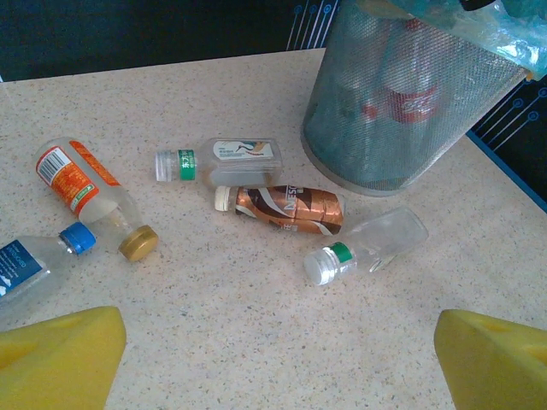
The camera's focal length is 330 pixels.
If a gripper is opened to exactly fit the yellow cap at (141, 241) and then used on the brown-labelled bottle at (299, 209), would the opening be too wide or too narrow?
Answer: Too narrow.
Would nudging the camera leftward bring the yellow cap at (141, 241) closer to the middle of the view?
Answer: Yes.
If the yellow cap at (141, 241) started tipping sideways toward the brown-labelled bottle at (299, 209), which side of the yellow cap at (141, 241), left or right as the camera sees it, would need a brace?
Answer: Right.
